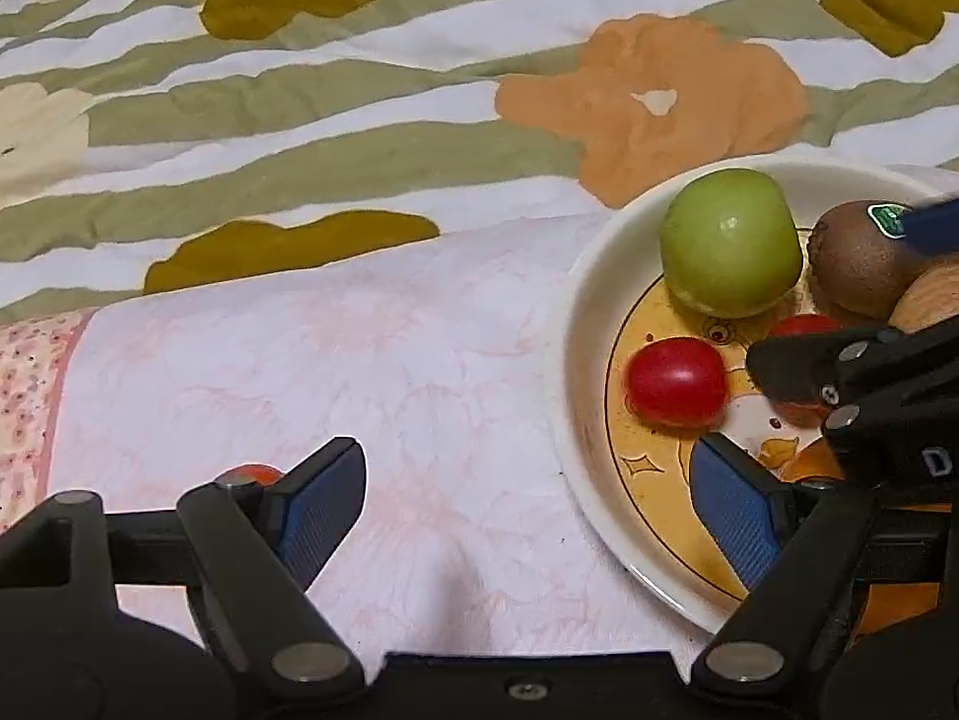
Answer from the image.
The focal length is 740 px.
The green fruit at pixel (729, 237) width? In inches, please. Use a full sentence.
From the image, the width of the green fruit at pixel (729, 237) is estimated at 1.9 inches.
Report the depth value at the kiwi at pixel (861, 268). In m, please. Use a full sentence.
The kiwi at pixel (861, 268) has a depth from the camera of 0.244 metres.
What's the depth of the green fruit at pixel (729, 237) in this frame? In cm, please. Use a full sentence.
The camera sees the green fruit at pixel (729, 237) at a depth of 24.2 centimetres.
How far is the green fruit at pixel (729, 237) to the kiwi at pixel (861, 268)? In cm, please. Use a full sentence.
The segment joining the green fruit at pixel (729, 237) and the kiwi at pixel (861, 268) has a length of 5.2 centimetres.
